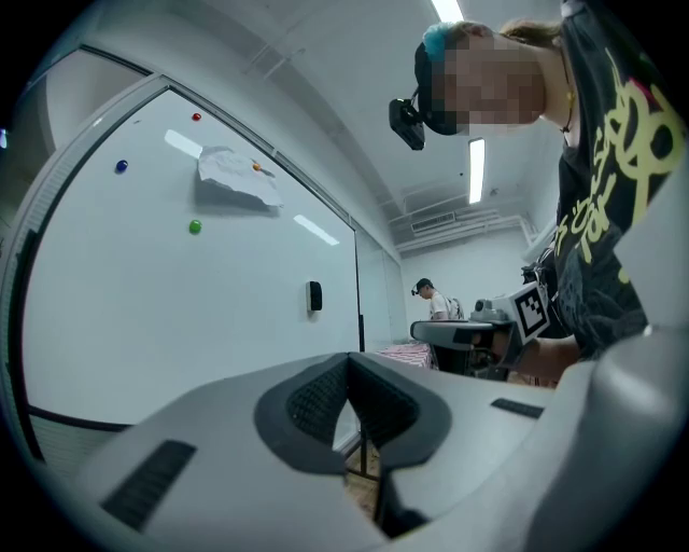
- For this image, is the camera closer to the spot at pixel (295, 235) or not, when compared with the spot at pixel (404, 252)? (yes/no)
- Yes
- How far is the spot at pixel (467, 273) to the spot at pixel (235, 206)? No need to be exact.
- Approximately 4.7m
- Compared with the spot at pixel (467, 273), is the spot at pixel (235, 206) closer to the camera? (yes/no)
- Yes
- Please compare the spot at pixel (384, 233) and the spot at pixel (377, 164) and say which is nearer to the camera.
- The spot at pixel (377, 164)
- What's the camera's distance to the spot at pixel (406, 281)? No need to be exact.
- Approximately 4.4m
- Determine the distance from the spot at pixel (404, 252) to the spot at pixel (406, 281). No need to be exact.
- Approximately 0.9m
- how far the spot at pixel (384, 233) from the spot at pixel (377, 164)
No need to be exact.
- Approximately 1.7m
